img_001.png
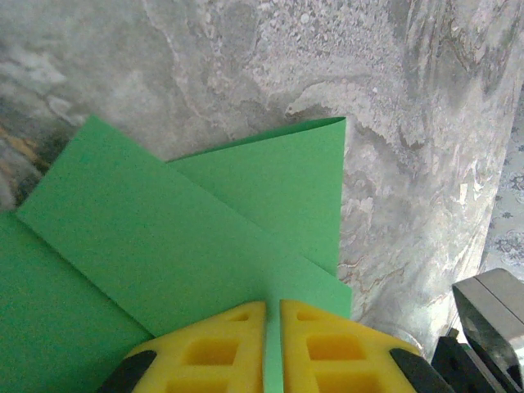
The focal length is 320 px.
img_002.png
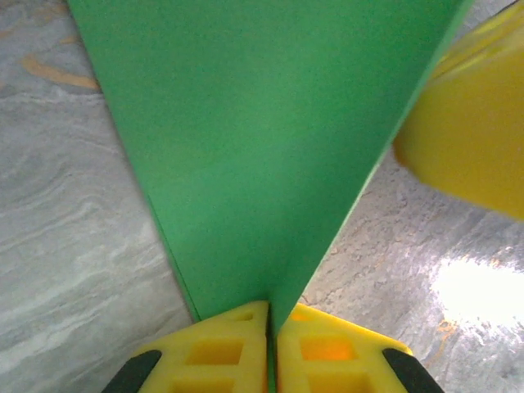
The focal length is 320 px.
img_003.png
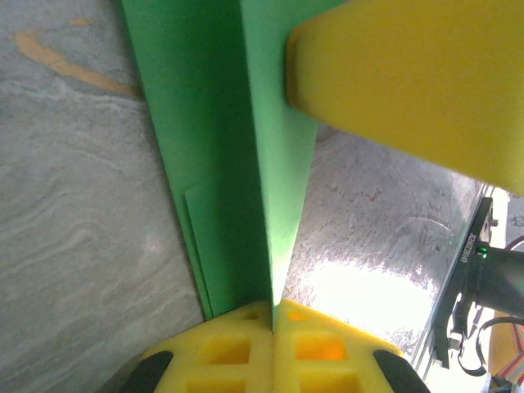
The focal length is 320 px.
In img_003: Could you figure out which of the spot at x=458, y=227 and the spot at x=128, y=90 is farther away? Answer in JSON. {"result": "spot at x=458, y=227"}
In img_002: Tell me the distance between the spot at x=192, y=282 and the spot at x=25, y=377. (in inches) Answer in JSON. {"result_in": 1.5}
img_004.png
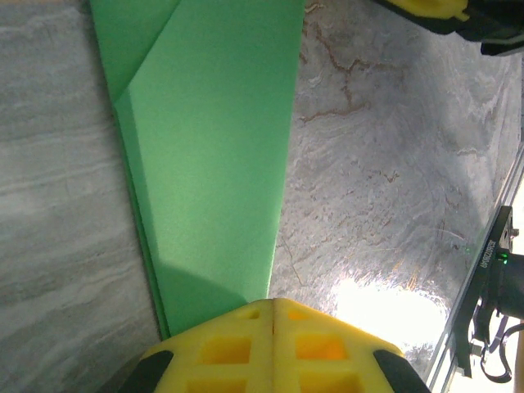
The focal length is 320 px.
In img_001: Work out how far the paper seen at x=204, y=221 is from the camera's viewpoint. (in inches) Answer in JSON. {"result_in": 2.6}
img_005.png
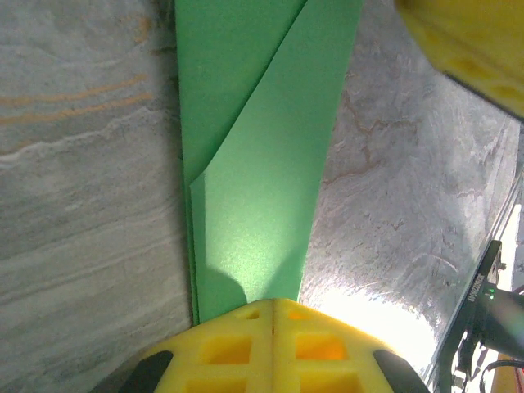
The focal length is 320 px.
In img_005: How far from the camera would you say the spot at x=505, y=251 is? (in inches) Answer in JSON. {"result_in": 18.3}
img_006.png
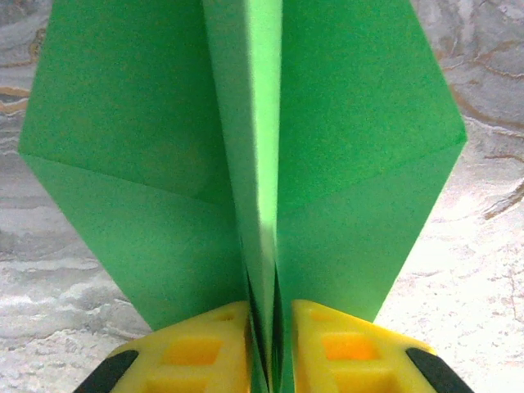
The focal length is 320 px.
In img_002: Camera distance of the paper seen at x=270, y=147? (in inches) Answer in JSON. {"result_in": 3.6}
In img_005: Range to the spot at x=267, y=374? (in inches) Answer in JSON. {"result_in": 2.2}
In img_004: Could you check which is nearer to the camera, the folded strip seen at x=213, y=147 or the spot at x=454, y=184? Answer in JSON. {"result": "folded strip seen at x=213, y=147"}
